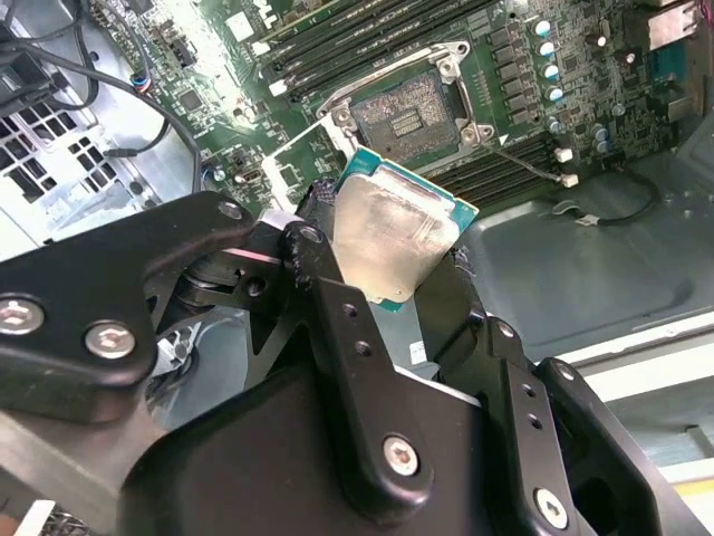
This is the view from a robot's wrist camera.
the chip near (405, 122) width (real) (centimetres) = 6
